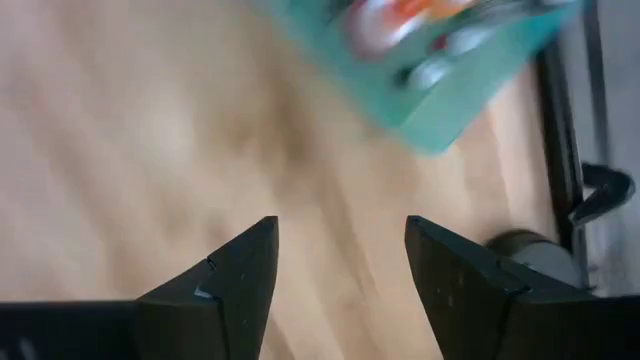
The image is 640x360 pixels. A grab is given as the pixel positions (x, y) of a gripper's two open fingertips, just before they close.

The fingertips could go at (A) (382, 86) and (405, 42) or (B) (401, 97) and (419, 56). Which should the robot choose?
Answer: B

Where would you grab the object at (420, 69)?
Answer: [[395, 67], [426, 89]]

